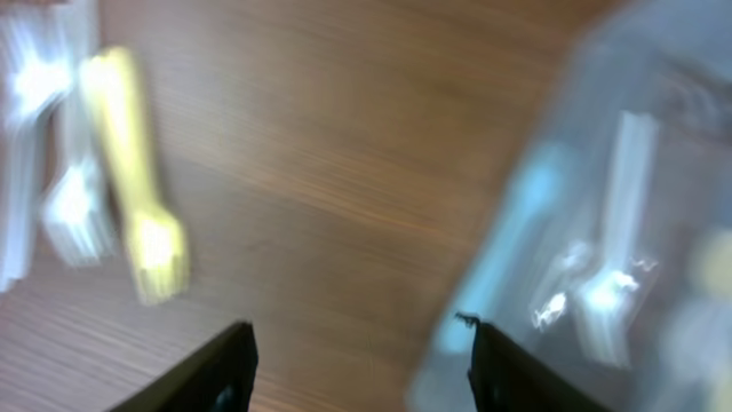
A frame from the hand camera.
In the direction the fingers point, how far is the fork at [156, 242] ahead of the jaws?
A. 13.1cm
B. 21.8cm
A
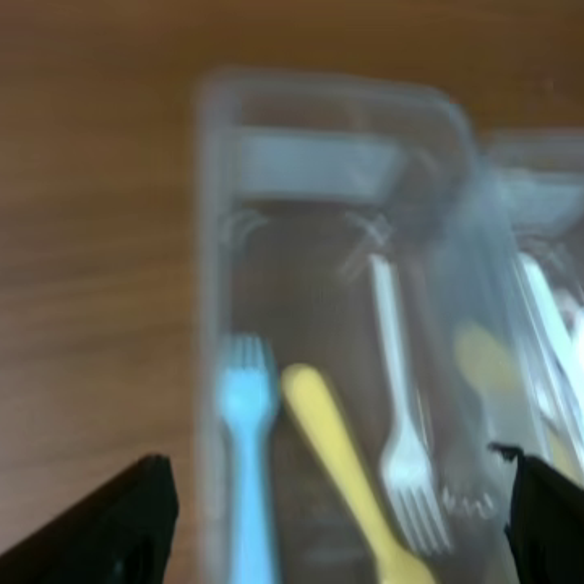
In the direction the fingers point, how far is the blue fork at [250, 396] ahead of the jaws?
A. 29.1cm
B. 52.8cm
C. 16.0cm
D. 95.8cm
C
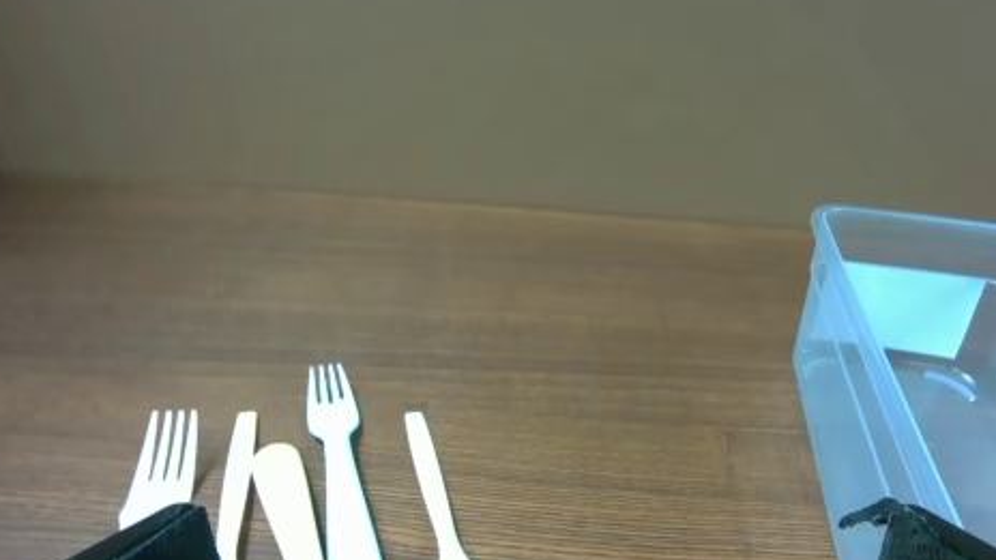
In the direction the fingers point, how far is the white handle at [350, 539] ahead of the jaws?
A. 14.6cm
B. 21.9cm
A
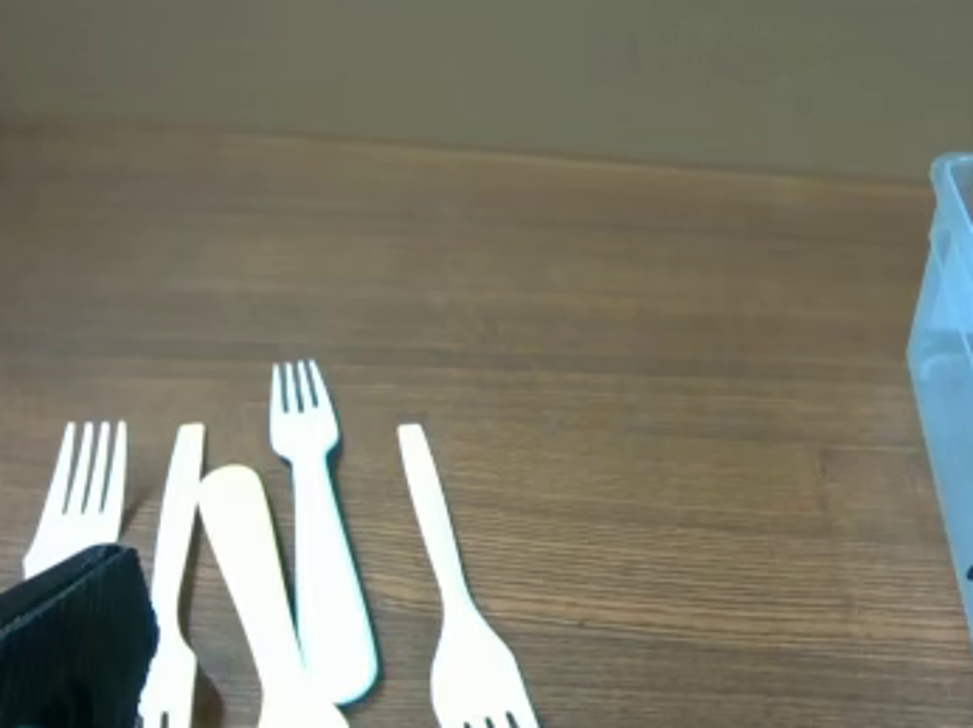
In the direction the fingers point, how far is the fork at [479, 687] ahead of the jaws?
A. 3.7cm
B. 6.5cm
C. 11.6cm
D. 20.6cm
C
